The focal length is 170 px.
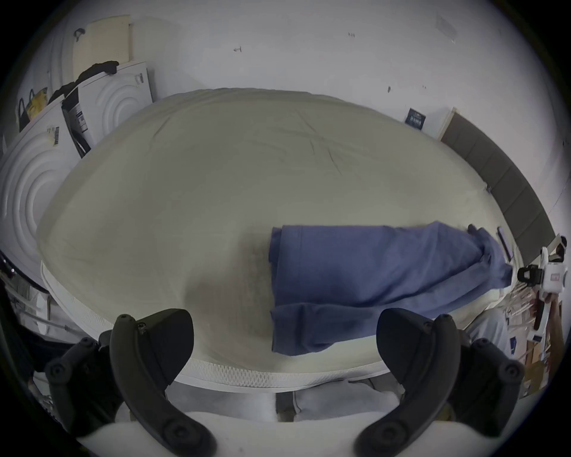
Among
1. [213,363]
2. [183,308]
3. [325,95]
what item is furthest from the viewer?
[325,95]

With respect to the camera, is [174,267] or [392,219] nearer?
[174,267]

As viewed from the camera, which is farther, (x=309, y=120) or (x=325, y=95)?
(x=325, y=95)

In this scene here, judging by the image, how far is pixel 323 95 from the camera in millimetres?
818

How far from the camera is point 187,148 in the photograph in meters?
0.309

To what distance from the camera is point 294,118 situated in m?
0.451

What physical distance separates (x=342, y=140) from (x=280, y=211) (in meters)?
0.311

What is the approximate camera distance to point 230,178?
266mm

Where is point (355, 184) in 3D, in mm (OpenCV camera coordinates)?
(131, -84, 293)

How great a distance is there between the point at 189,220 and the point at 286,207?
0.461ft

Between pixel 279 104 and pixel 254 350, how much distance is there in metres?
0.713

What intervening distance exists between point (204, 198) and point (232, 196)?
4.4 centimetres

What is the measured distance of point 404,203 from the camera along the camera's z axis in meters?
0.289

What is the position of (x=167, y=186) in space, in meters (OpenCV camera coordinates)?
(-0.206, -0.074, 0.244)

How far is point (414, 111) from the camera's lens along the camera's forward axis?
79.2 cm

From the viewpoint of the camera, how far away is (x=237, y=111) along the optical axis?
454 millimetres

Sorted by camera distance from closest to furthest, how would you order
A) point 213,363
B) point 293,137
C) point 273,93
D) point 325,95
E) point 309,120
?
point 213,363
point 293,137
point 309,120
point 273,93
point 325,95

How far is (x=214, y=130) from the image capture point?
36.5 cm

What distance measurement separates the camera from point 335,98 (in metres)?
0.806

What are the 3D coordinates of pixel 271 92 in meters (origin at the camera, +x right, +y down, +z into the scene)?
(-0.074, -0.708, 0.688)

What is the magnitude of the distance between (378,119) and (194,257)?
95.5cm

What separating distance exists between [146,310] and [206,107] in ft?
2.147

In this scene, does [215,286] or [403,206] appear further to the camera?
[403,206]
